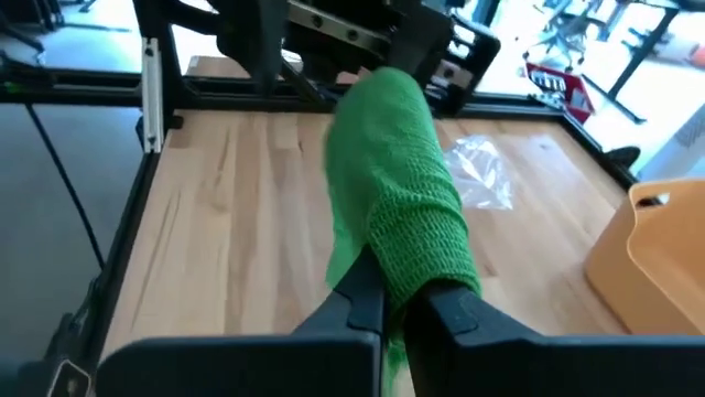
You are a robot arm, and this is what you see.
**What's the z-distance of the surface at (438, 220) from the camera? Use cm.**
9.1 centimetres

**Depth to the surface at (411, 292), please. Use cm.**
8.0 centimetres

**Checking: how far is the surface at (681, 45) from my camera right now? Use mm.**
2806 millimetres

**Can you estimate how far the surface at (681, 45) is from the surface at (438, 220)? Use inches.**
154.1 inches

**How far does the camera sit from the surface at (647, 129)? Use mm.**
2706 millimetres

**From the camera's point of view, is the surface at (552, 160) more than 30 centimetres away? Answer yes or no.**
Yes

